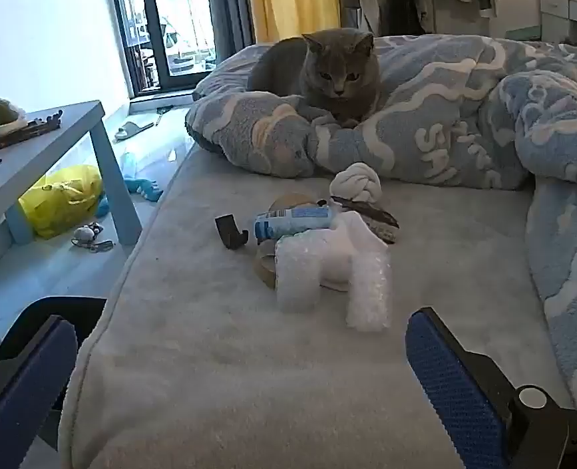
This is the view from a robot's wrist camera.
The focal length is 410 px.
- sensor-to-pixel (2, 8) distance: 1113 millimetres
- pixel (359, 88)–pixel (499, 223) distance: 262 millimetres
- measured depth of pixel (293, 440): 249 millimetres
